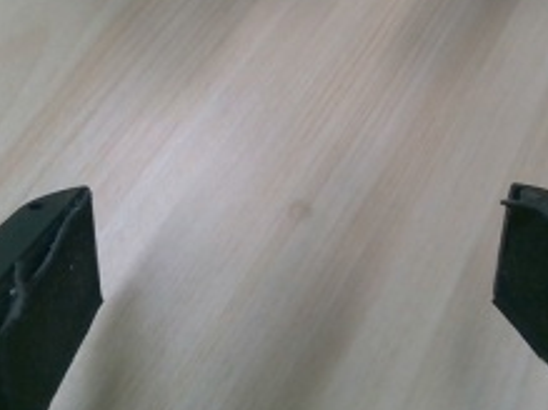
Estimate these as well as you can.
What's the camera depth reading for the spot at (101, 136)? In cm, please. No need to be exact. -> around 14 cm
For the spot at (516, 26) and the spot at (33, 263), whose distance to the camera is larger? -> the spot at (516, 26)
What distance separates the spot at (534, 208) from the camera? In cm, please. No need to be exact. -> around 8 cm
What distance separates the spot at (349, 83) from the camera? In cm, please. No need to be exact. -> around 16 cm
